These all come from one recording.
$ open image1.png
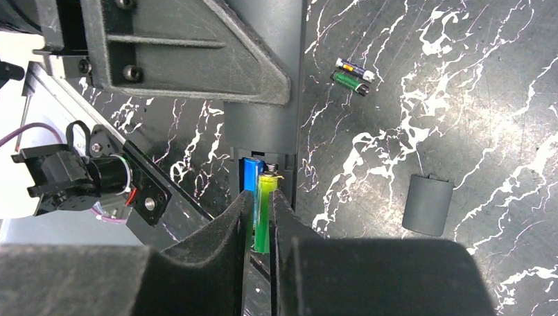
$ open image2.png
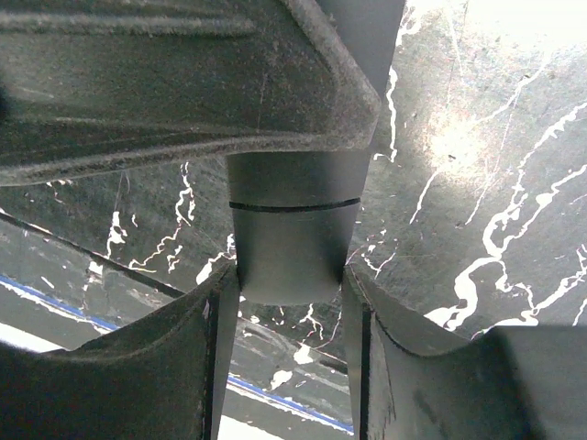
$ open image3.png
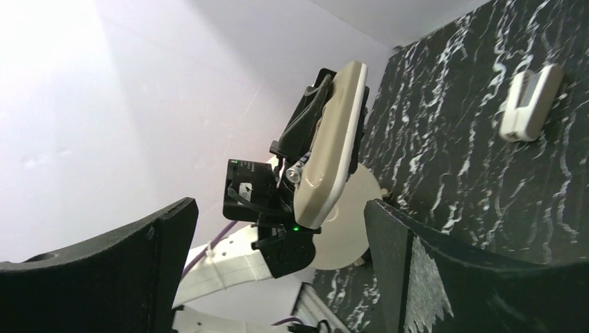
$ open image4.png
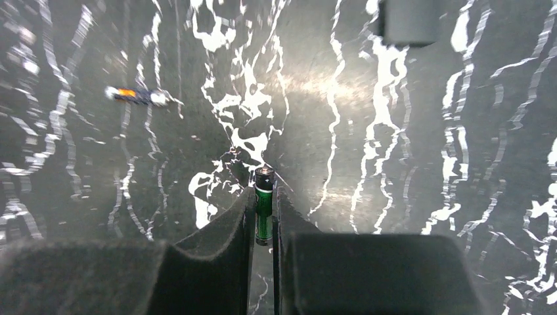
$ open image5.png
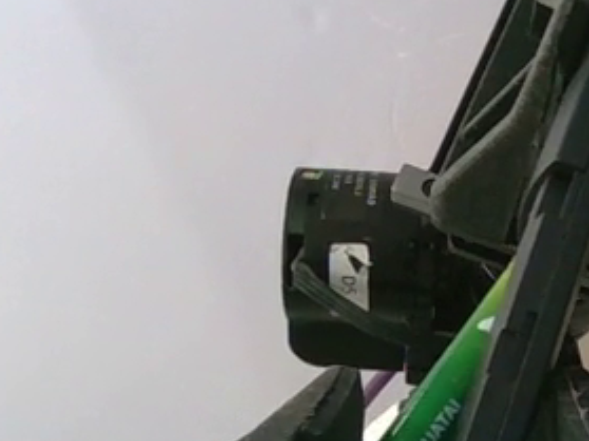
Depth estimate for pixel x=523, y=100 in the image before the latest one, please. 21.8 centimetres
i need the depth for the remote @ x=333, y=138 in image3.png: 16.9 centimetres
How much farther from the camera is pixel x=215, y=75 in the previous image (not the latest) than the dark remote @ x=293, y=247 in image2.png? 8.3 centimetres
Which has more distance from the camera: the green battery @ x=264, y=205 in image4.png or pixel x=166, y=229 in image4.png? Pixel x=166, y=229 in image4.png
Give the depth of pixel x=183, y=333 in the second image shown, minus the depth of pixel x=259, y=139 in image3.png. -71.5 centimetres
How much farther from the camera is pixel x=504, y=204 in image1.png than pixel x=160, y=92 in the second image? 20.1 centimetres
